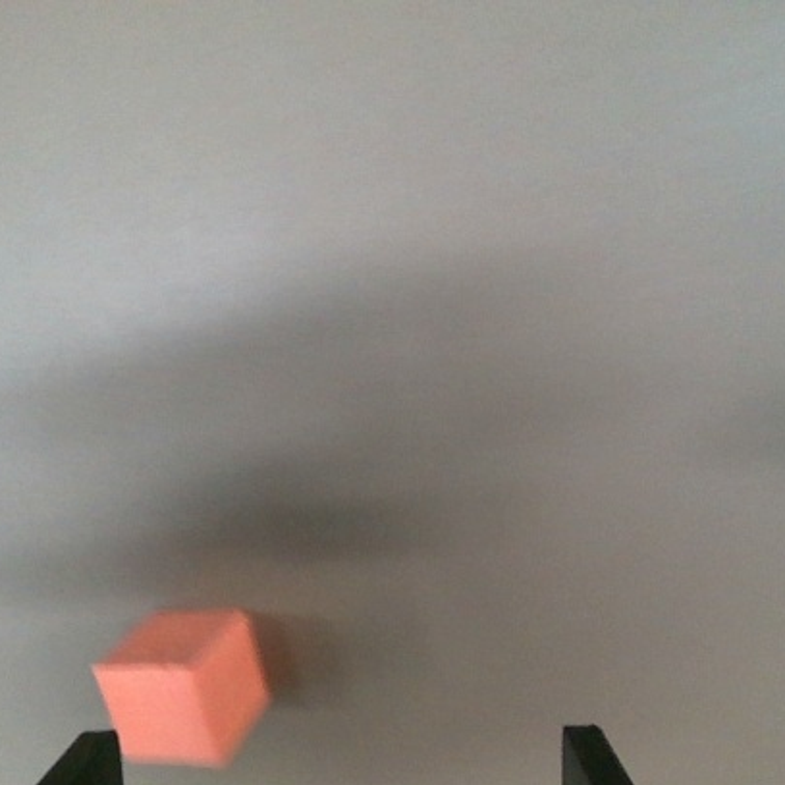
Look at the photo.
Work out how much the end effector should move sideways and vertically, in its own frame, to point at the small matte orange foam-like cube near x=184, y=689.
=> Shift 9.0 cm to the left and 7.4 cm down.
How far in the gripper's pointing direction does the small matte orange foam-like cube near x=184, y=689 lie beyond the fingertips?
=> 19.7 cm forward.
